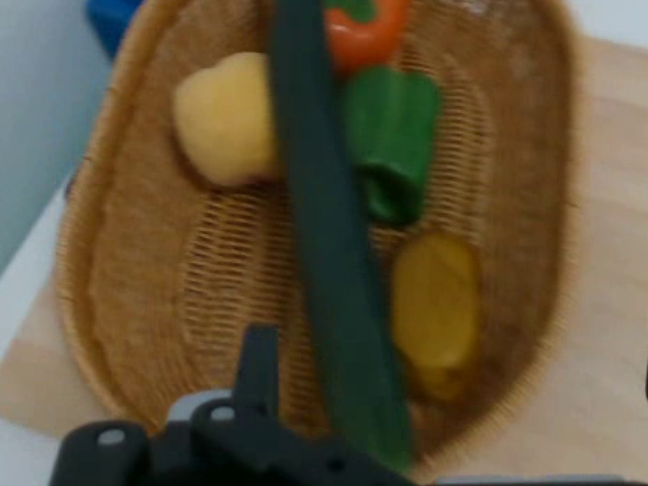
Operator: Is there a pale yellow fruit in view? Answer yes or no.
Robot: yes
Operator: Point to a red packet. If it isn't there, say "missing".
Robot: missing
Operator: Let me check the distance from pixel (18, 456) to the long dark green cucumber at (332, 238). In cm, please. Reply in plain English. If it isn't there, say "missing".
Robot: ~22.1 centimetres
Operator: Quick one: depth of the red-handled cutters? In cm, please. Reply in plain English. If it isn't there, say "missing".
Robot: missing
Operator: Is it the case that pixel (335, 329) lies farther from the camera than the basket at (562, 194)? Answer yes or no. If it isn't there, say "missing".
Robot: no
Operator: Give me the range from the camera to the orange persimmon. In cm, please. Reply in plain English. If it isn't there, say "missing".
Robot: About 50.5 centimetres from the camera.
